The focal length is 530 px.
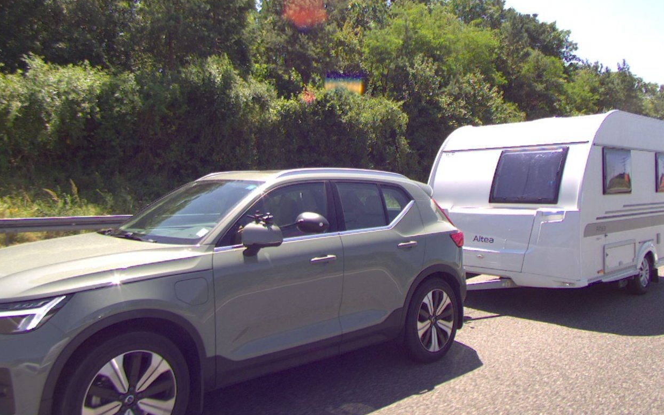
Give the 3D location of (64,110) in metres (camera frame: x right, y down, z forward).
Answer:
(-8.00, -2.79, 15.45)

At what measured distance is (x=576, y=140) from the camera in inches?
271

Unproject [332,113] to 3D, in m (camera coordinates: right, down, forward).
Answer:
(0.01, -3.95, 23.23)

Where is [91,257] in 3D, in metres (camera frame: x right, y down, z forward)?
(-1.57, 0.31, 3.42)

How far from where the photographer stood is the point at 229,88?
61.1 feet

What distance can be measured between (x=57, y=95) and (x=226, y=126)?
17.9 feet

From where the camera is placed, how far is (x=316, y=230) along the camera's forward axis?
3.67 meters

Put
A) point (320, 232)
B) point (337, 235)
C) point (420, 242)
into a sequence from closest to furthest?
point (320, 232), point (337, 235), point (420, 242)

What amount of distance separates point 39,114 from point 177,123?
510cm

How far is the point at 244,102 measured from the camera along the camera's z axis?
18890 mm

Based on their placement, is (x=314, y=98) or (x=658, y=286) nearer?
(x=658, y=286)

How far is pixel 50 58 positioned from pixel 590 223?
62.8 ft

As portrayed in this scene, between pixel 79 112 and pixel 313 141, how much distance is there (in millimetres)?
10122

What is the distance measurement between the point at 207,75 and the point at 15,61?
745 cm

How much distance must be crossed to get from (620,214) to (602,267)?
86 cm

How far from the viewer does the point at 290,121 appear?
71.8 feet

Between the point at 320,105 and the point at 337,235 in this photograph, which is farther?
the point at 320,105

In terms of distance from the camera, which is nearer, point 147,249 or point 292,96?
point 147,249

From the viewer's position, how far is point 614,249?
269 inches

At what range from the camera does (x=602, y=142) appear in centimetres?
663

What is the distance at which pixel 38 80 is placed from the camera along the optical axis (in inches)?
627

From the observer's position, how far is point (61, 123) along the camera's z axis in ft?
53.6

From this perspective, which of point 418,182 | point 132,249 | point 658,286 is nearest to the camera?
point 132,249
